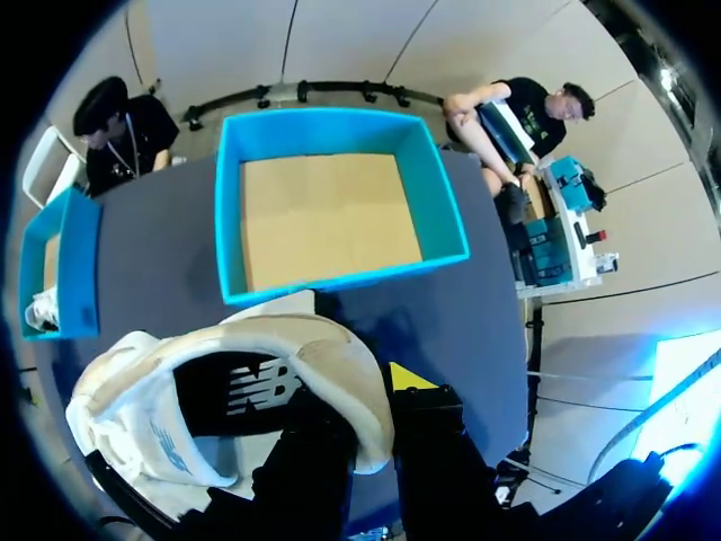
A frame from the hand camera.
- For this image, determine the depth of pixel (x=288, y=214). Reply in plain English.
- Relative to the camera, pixel (x=288, y=214) sits at a depth of 42cm.
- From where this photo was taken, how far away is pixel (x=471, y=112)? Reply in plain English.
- Measured from the camera, pixel (x=471, y=112) is 81cm away.
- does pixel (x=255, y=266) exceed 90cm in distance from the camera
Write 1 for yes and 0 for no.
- 0
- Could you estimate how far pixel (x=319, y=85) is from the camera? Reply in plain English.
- Relative to the camera, pixel (x=319, y=85) sits at a depth of 139cm.
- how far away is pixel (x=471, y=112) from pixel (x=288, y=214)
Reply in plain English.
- The 3D distance between pixel (x=288, y=214) and pixel (x=471, y=112) comes to 94cm.
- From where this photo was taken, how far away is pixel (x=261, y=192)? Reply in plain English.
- In camera coordinates, pixel (x=261, y=192) has a depth of 40cm.
